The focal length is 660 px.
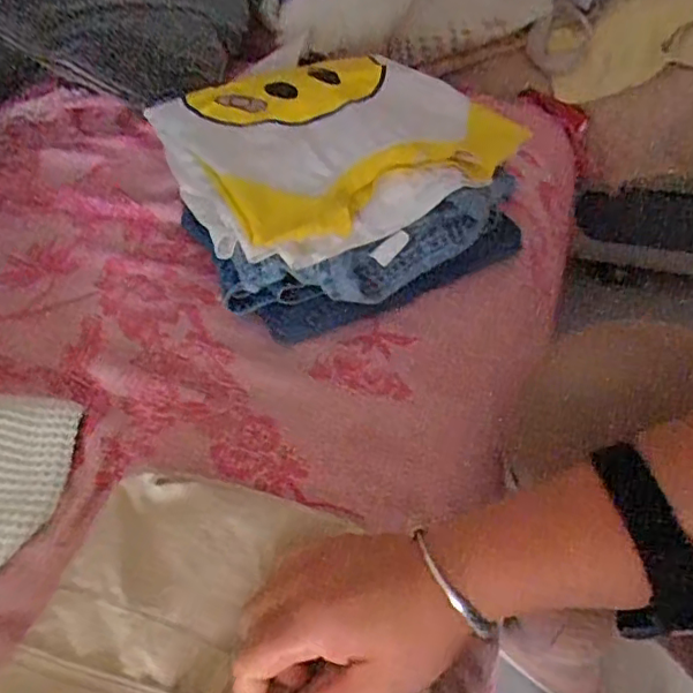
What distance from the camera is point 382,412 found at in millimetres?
480

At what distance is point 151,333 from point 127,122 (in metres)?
0.315

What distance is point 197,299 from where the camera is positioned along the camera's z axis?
0.565 metres

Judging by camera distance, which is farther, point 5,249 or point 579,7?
point 579,7

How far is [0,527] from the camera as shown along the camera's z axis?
1.389 ft

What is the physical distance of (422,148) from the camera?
0.523 metres

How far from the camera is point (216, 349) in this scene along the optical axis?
527 millimetres

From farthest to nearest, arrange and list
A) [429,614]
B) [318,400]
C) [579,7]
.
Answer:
[579,7] → [318,400] → [429,614]

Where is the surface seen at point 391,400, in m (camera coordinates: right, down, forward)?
(0.033, 0.040, 0.486)

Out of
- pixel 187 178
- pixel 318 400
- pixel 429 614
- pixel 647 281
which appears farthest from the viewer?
pixel 647 281

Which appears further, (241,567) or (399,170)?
(399,170)

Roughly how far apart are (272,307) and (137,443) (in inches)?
5.65

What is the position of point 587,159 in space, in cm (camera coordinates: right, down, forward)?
(29.6, -23.0, 80.9)

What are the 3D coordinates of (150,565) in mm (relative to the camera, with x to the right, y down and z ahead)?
(-113, 127, 379)

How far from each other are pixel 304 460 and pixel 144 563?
12.5 cm

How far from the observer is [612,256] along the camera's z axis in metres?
0.950

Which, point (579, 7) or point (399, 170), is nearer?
point (399, 170)

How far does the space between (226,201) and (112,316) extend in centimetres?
15.2

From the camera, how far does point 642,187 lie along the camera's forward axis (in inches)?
32.68

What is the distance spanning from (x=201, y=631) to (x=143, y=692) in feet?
0.130

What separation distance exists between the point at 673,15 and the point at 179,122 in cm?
67.4

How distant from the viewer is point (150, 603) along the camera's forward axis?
365 mm

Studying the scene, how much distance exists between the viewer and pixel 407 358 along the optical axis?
0.507 meters
